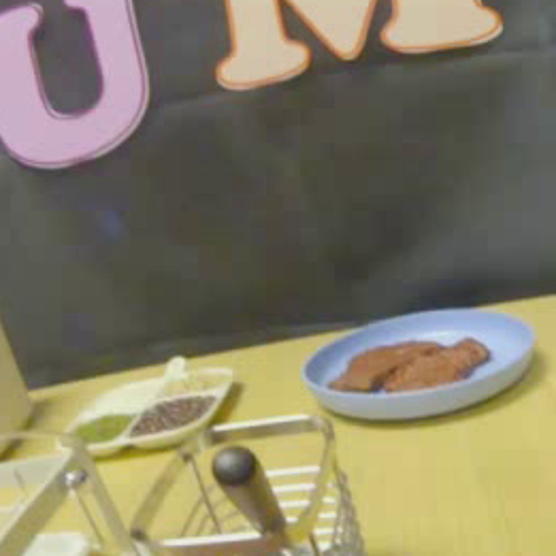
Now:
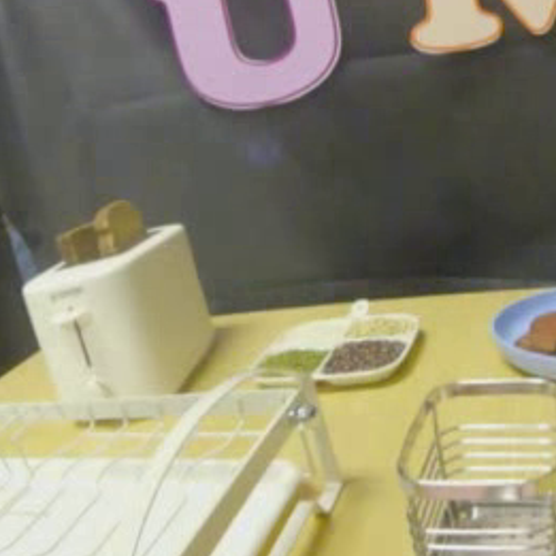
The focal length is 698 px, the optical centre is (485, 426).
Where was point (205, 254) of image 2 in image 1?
[17, 322]
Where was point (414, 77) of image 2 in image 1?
[227, 117]
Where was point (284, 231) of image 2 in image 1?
[107, 292]
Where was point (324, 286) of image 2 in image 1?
[153, 347]
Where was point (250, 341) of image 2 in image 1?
[64, 412]
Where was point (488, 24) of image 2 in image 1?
[296, 53]
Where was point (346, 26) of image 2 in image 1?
[154, 69]
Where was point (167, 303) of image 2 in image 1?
out of view
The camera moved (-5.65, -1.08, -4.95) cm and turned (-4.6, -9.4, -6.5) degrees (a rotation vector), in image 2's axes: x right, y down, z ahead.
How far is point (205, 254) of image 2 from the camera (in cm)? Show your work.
Same point in image 1: (17, 322)
Lens distortion: too large to triangulate
Depth ≈ 92.6 cm
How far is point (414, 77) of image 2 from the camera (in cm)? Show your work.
Same point in image 1: (227, 117)
Lens distortion: too large to triangulate
Depth ≈ 76.8 cm
